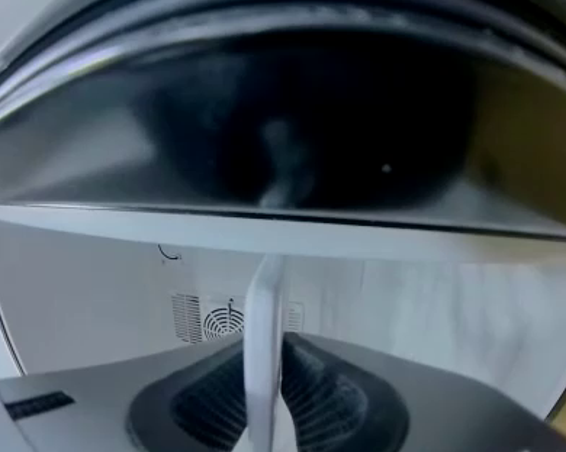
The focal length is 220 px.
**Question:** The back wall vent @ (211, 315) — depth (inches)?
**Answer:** Approx. 11.6 in.

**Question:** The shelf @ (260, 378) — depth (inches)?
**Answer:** Approx. 3.2 in.

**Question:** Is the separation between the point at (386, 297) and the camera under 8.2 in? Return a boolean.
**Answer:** False

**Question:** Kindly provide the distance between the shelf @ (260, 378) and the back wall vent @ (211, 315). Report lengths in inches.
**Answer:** Approx. 9.6 in.

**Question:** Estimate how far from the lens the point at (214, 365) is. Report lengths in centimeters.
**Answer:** Approx. 7.1 cm.

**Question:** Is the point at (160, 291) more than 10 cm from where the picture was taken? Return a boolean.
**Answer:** True

